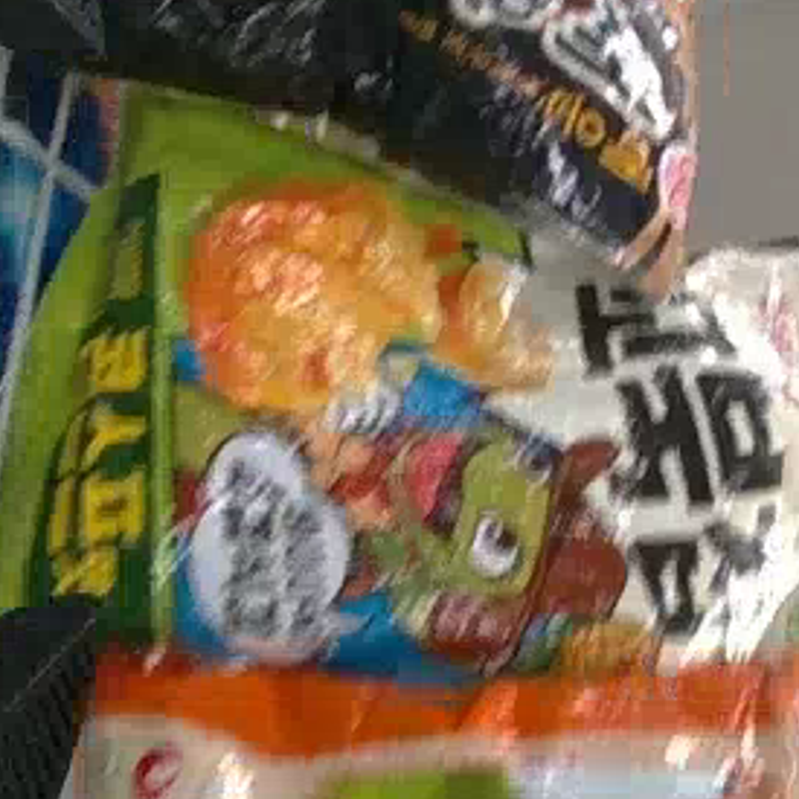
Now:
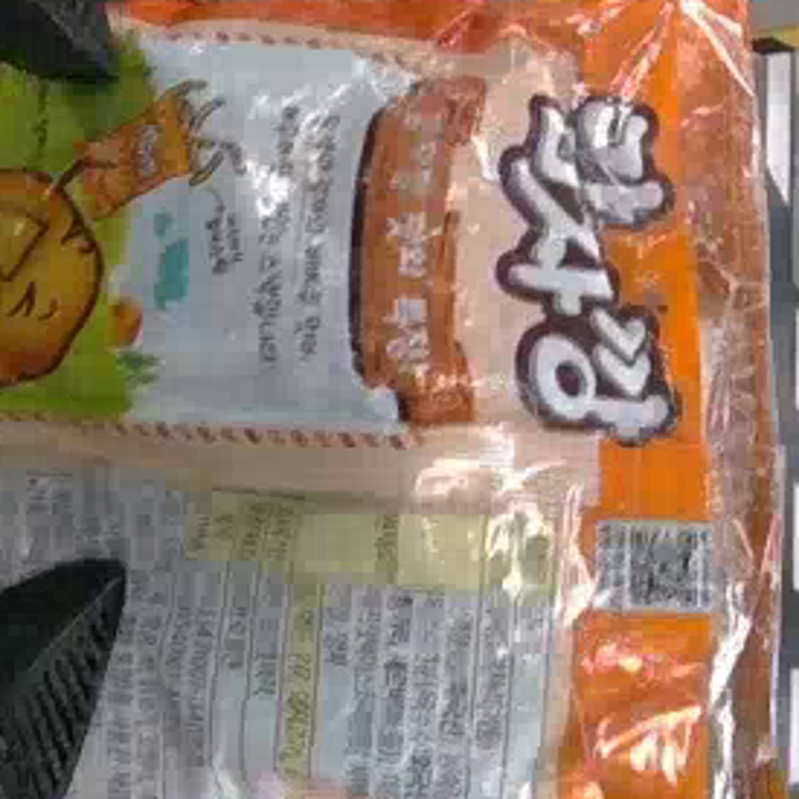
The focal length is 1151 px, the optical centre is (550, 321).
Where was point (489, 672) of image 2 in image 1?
out of view
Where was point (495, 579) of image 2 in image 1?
out of view
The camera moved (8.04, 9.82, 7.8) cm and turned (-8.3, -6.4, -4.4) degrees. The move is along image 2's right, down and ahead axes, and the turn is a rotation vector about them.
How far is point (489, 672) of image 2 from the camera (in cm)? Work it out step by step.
Same point in image 1: out of view, so can't triangulate
Depth ≈ 14.8 cm
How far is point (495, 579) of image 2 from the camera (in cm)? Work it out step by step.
Same point in image 1: out of view, so can't triangulate
Depth ≈ 15.3 cm
